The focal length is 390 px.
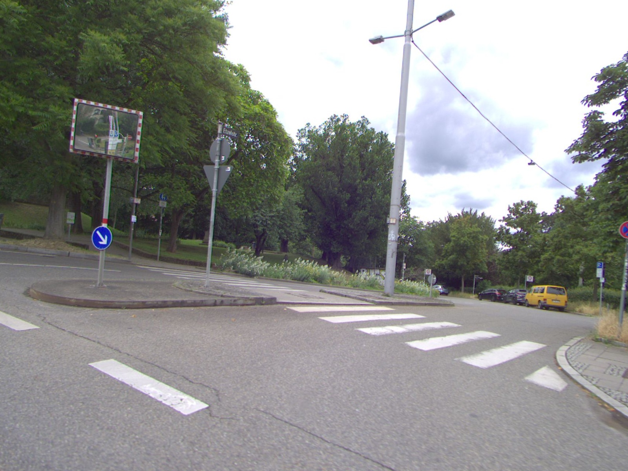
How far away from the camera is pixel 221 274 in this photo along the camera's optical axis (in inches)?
694

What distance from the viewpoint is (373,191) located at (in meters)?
33.2

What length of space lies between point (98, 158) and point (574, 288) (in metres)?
44.7

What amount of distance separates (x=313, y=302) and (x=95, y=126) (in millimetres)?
5879

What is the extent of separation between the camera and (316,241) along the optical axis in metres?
35.4

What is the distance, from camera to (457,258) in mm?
53854

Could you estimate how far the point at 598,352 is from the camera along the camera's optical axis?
7633 millimetres

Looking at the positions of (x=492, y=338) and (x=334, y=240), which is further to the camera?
(x=334, y=240)

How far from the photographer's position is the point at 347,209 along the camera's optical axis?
35141mm

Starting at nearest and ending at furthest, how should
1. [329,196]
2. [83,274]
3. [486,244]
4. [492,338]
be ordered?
[492,338], [83,274], [329,196], [486,244]

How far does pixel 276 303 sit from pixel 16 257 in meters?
8.11

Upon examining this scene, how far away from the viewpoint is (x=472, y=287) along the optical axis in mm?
62246

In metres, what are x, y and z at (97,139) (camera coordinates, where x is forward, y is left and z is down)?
(7.23, 3.88, -1.65)

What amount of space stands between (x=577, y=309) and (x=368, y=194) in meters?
18.4

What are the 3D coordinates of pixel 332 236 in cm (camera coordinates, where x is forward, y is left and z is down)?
(3616, -174, 15)

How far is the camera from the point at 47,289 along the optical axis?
22.2 ft

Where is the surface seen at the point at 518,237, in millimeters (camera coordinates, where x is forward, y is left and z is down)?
(41465, -22505, 232)

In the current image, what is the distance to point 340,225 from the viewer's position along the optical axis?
1385 inches

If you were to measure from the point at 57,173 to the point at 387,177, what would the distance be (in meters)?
27.5

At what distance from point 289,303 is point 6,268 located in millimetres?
6580

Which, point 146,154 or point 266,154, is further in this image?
point 266,154

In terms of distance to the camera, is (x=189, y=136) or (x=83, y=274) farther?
(x=189, y=136)

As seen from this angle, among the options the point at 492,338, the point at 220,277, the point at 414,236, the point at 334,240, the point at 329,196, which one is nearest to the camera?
the point at 492,338
